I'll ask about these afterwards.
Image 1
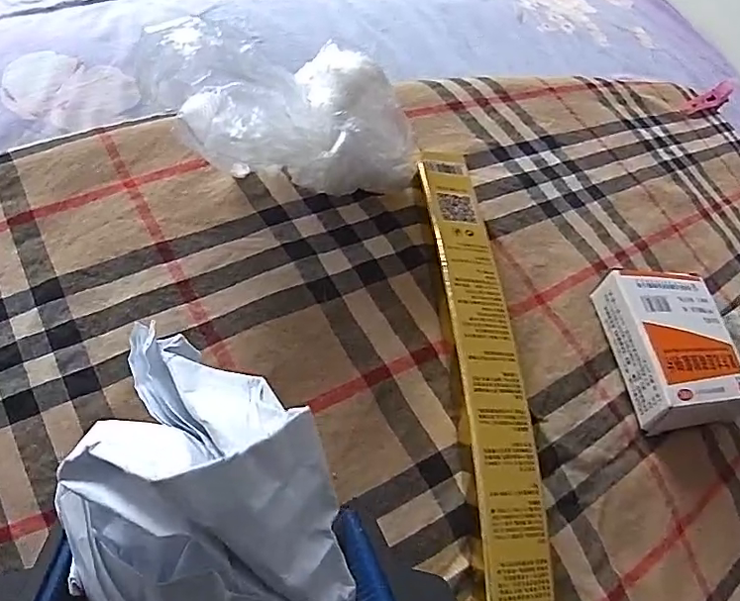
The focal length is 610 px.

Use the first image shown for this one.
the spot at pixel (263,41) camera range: 64.9 cm.
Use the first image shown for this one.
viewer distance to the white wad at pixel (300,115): 16.4 cm.
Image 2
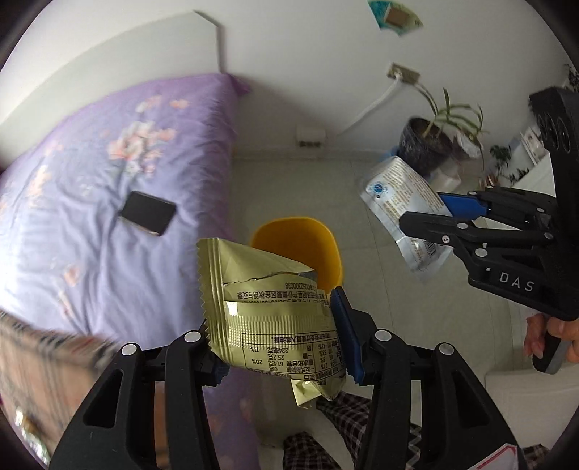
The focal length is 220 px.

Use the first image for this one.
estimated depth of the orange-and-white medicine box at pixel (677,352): 17.8 cm.
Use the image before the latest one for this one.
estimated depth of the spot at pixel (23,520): 11.2 cm.
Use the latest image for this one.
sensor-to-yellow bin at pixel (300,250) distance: 70.3 cm.
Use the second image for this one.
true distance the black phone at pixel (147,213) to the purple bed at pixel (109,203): 14.9 cm.
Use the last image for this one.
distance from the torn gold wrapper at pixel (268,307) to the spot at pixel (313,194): 102.4 cm.
